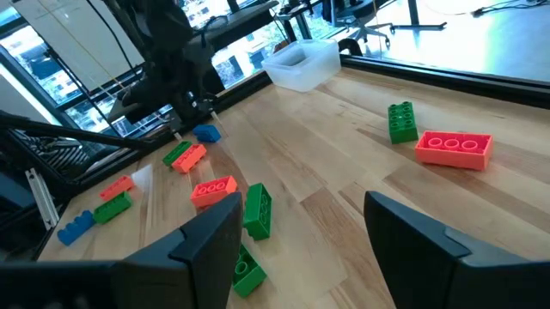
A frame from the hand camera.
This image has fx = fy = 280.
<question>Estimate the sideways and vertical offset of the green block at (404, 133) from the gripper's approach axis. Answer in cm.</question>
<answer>Right by 14 cm / down by 4 cm</answer>
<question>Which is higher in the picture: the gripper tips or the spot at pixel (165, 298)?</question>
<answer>The gripper tips</answer>
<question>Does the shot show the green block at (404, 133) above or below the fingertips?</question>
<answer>Above</answer>
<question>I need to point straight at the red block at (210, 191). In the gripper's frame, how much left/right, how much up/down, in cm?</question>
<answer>Left by 11 cm / down by 14 cm</answer>
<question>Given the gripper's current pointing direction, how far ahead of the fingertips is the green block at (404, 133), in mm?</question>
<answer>~239 mm</answer>
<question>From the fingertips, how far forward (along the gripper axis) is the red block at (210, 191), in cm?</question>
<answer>~26 cm</answer>
